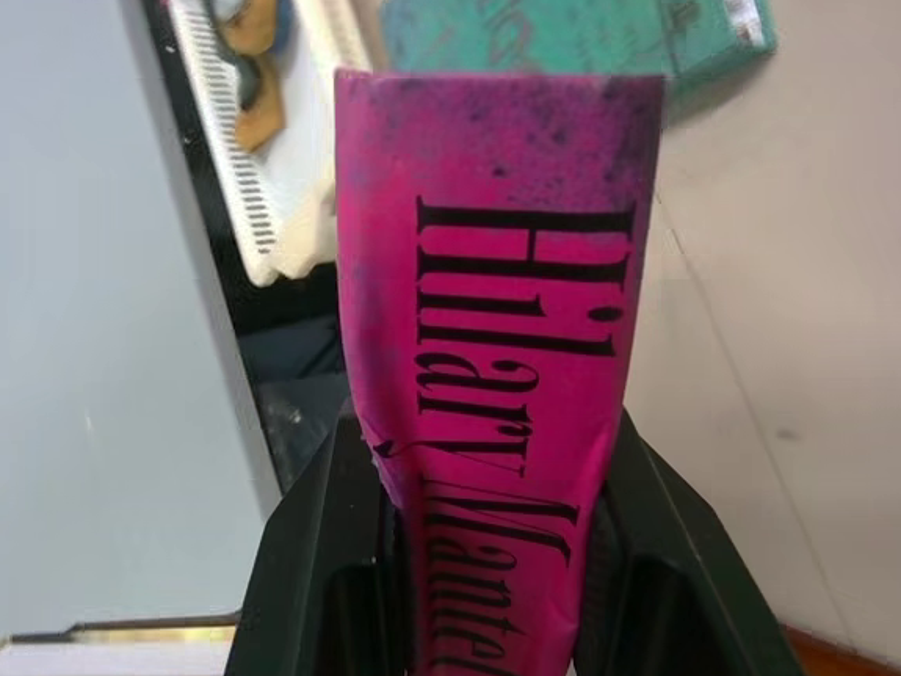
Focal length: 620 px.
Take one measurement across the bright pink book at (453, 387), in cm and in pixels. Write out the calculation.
True size ≈ 2.7 cm
Edges: (351, 386), (622, 390)
Size in pixels = √((622 - 351)² + (390 - 386)²) = 271 px
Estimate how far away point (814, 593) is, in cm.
29.1
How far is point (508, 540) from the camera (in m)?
0.069
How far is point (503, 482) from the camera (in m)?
0.065
